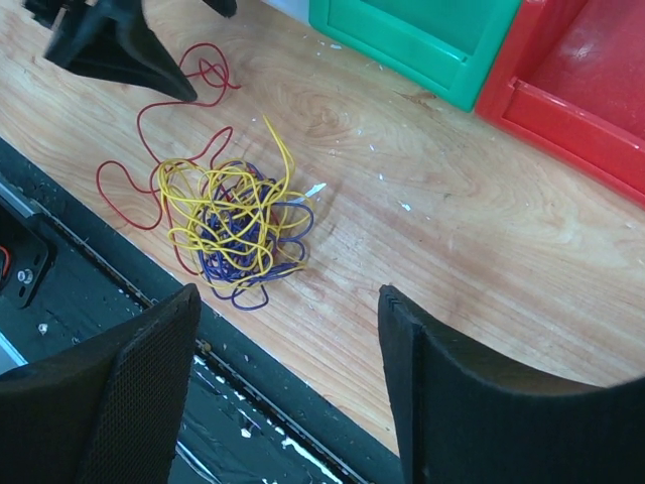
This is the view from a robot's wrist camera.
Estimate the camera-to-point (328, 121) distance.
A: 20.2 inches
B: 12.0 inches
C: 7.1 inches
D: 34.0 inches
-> B
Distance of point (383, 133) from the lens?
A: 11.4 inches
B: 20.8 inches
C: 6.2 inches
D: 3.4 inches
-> A
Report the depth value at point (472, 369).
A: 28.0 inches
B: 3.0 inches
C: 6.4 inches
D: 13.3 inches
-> B
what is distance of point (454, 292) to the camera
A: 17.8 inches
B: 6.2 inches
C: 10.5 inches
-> C
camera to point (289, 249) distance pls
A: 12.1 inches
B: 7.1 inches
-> A
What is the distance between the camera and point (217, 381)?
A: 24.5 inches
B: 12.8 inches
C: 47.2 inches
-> B
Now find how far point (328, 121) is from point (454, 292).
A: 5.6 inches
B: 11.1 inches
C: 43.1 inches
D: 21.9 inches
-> A
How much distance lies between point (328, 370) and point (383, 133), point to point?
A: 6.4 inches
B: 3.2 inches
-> A
